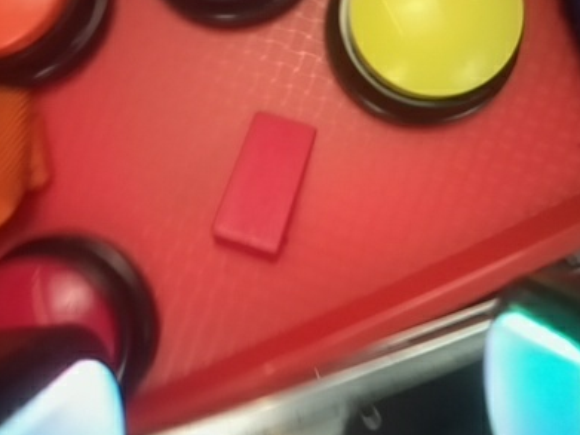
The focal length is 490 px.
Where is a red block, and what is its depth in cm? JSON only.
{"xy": [263, 186], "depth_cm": 21.0}
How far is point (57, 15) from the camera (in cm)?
20.4
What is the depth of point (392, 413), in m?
0.18
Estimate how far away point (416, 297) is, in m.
0.21
